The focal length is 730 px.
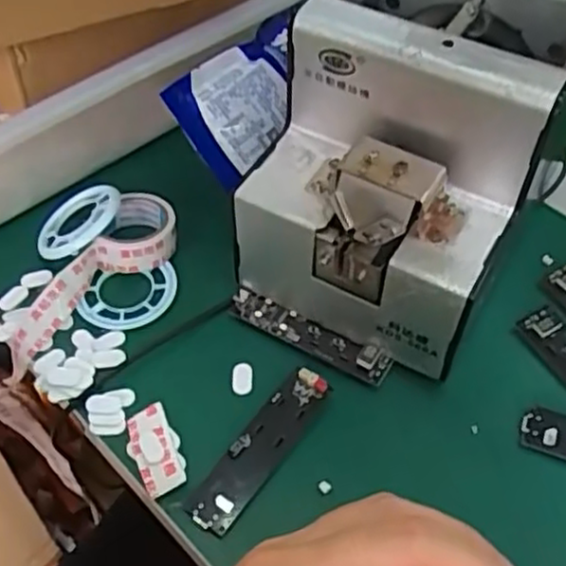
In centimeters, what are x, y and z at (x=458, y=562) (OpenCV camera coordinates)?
(5.6, 8.9, 23.7)

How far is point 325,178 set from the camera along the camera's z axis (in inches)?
13.85

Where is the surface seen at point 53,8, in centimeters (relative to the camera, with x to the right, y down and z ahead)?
(-15.9, -19.0, 50.2)

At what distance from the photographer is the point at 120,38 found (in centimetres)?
40.5

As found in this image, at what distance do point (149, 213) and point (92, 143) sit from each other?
0.177ft

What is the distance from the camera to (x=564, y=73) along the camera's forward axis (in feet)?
0.996

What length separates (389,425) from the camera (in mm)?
367

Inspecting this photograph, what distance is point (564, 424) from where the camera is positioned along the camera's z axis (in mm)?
366

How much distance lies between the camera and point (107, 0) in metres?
0.512

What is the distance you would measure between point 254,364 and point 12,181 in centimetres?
17.7

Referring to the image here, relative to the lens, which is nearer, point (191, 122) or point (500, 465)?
point (500, 465)

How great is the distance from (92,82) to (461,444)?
269 millimetres

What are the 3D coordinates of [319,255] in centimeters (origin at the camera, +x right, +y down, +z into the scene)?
(1.7, -1.3, 35.5)

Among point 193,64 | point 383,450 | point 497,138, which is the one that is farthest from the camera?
point 193,64

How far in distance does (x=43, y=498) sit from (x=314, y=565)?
57.5 centimetres

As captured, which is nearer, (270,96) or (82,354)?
(82,354)

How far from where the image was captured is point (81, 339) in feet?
1.293

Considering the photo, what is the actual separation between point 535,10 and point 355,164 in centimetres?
11.7

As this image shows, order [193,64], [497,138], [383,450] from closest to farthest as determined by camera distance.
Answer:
[497,138], [383,450], [193,64]

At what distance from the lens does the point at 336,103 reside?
355 mm

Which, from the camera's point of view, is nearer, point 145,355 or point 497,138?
point 497,138

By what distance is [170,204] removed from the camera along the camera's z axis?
0.433m

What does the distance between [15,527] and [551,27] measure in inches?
22.25
